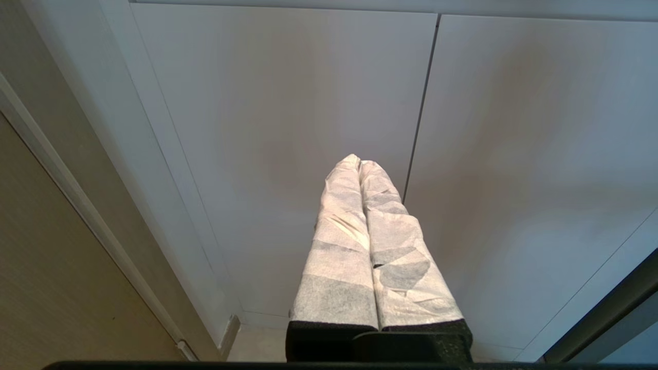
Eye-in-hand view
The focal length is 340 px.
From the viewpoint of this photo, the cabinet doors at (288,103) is 57.6 cm away.
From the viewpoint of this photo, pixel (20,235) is 41.0 cm away.
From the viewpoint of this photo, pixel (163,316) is 72.2 cm away.
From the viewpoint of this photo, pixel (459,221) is 71.1 cm away.
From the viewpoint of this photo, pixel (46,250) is 44.4 cm away.
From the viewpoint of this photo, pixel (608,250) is 71.4 cm away.
